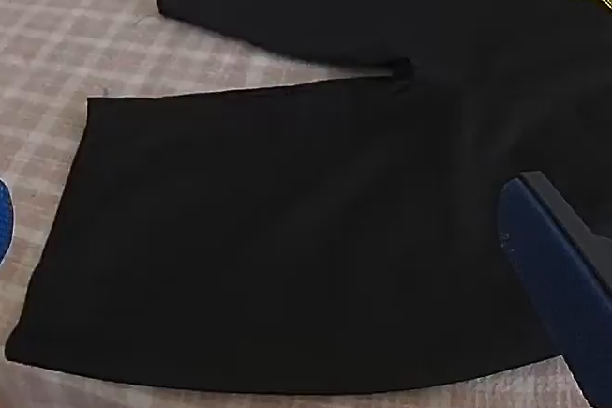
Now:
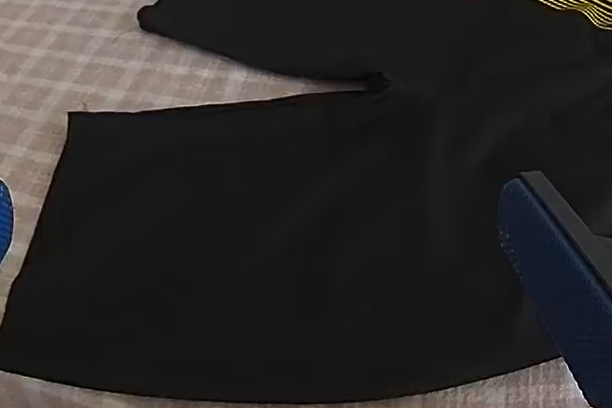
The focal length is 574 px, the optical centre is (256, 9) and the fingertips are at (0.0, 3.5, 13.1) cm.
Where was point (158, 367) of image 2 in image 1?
[176, 359]
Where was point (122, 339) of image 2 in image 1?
[145, 329]
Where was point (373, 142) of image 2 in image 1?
[399, 128]
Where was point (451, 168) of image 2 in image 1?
[477, 155]
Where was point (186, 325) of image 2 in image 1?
[211, 315]
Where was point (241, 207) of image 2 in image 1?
[265, 195]
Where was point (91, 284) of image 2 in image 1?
[113, 273]
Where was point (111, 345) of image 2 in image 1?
[134, 336]
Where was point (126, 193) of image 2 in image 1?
[147, 180]
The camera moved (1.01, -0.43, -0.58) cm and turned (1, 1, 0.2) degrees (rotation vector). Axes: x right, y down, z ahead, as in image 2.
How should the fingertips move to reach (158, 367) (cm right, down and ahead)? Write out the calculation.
In image 1: (176, 359)
Lens distortion: too large to triangulate
Depth ≈ 24.1 cm
Right of the camera ≈ -4.8 cm
Down from the camera ≈ 17.7 cm
Offset = (right, down, depth) − fingertips = (-4.8, 17.7, 24.1) − (0.0, 3.5, 13.1) = (-4.8, 14.2, 11.0) cm
Between the fingers? no
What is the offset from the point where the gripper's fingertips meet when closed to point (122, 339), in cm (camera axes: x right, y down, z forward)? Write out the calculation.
In image 1: (145, 329)
Lens distortion: too large to triangulate
Depth ≈ 25.4 cm
Right of the camera ≈ -6.9 cm
Down from the camera ≈ 16.9 cm
Offset = (right, down, depth) − fingertips = (-6.9, 16.9, 25.4) − (0.0, 3.5, 13.1) = (-6.9, 13.4, 12.3) cm
Between the fingers? no
